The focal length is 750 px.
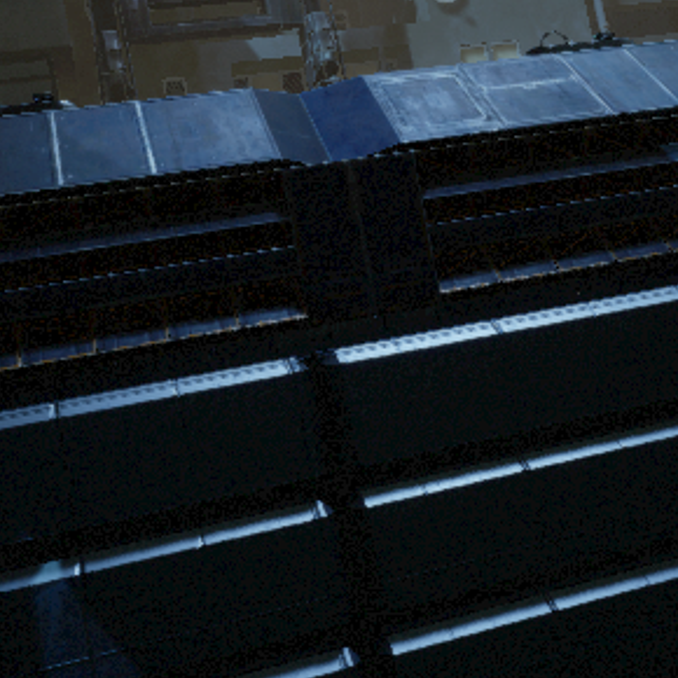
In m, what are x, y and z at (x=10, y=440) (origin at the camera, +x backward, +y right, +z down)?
(-4.36, -1.99, 0.61)

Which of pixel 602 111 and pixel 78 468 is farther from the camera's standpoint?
pixel 602 111

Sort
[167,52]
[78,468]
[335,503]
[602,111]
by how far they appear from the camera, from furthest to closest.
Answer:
[167,52] → [602,111] → [335,503] → [78,468]

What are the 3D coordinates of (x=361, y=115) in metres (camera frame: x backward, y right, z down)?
(-5.96, 0.16, -1.81)

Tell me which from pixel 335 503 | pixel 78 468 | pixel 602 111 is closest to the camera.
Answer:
pixel 78 468

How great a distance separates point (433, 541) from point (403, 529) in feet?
0.74

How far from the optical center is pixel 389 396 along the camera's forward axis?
5.06 m

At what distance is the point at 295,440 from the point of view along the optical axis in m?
4.87

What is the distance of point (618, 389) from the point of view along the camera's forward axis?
555cm

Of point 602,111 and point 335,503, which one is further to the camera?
point 602,111

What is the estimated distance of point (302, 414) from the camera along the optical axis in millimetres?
4885

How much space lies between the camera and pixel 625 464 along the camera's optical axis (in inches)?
218

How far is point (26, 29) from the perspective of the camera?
1334 centimetres

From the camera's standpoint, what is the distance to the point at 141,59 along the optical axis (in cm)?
1687

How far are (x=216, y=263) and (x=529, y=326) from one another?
87.6 inches

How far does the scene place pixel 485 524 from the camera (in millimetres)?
5234

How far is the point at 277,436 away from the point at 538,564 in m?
2.01

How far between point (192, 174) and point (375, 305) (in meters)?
1.62

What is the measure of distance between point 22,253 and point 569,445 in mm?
4011

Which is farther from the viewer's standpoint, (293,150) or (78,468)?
(293,150)

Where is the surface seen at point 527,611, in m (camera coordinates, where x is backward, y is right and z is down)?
(-5.34, 1.23, 1.81)

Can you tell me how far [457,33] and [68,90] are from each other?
390 inches

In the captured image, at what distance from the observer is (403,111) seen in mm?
5937
